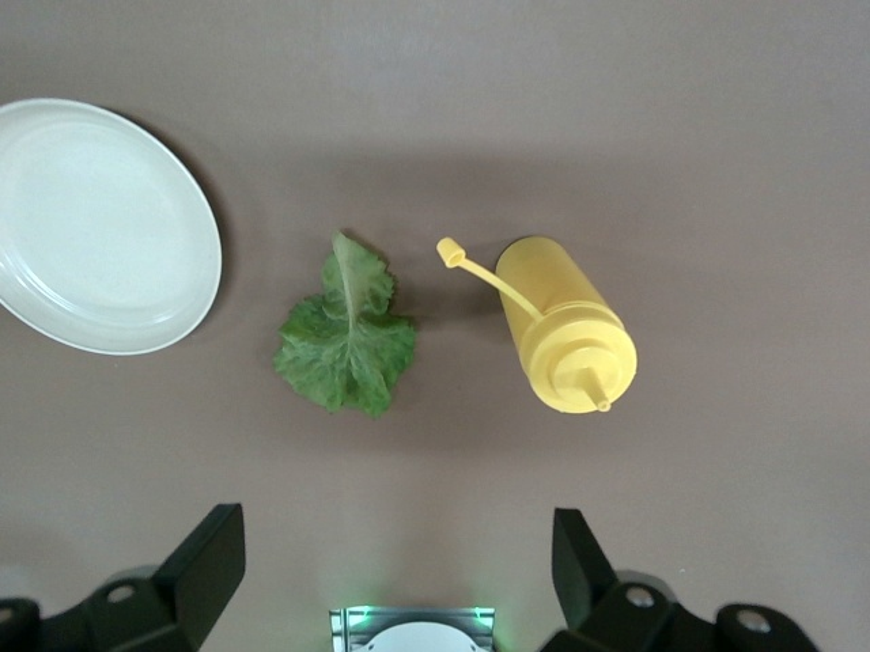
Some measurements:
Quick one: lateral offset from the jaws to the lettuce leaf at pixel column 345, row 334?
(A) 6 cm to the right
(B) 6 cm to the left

(B)

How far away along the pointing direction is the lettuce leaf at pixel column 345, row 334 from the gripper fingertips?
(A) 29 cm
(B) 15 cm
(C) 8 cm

(A)

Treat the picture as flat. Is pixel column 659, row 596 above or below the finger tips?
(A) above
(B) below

(B)

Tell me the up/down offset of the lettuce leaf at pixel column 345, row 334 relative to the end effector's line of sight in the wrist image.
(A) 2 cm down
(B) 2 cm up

(B)

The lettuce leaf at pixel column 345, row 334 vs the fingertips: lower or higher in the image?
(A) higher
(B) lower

(A)

